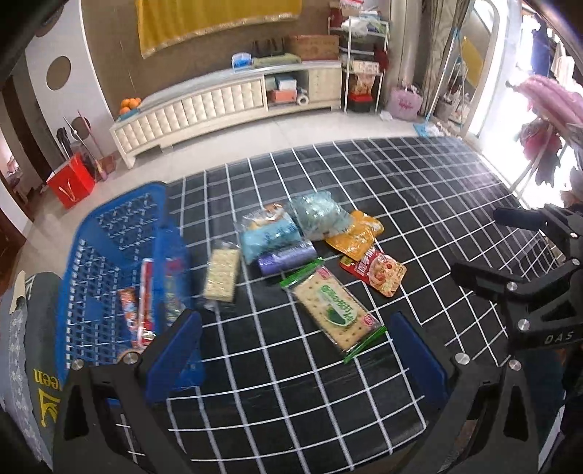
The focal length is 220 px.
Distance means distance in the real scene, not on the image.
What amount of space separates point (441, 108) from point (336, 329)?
215.6 centimetres

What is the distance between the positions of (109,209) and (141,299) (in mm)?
135

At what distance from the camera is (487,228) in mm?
332

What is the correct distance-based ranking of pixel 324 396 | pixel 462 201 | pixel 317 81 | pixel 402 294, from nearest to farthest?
pixel 324 396
pixel 402 294
pixel 462 201
pixel 317 81

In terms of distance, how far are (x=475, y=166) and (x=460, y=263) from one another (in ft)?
1.92

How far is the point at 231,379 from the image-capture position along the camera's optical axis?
22.5 centimetres

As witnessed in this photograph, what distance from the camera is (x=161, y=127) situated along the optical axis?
1145 mm

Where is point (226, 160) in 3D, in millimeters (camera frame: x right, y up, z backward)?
(-395, 473, -1165)

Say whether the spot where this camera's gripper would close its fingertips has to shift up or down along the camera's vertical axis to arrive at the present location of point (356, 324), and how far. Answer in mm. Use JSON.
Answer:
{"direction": "down", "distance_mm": 60}

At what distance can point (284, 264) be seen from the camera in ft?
0.95

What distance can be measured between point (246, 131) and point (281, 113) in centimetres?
29.3

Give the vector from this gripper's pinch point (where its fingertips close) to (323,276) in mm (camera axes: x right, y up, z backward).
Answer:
(35, -7, -151)

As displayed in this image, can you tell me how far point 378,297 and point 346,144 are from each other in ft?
1.20

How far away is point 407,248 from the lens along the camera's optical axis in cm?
31.6

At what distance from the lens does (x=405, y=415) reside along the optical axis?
7.29 inches

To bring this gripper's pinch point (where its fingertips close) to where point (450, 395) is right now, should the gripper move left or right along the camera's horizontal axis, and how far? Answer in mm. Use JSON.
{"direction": "right", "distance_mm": 51}

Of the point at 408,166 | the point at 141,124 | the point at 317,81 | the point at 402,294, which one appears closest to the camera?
the point at 402,294

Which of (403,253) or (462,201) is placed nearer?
(403,253)

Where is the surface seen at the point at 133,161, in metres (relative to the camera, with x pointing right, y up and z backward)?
(-1.216, 0.623, -1.270)

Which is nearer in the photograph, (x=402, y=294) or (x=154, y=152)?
(x=402, y=294)

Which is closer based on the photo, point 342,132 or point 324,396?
point 324,396

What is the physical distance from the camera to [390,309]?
0.27 m

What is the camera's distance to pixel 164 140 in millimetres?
1229

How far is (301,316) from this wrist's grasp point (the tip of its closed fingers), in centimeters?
15.0

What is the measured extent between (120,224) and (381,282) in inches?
18.98

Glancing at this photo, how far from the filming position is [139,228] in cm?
35.4

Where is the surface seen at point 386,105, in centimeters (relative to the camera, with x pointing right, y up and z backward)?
(71.8, 109.0, -140.9)
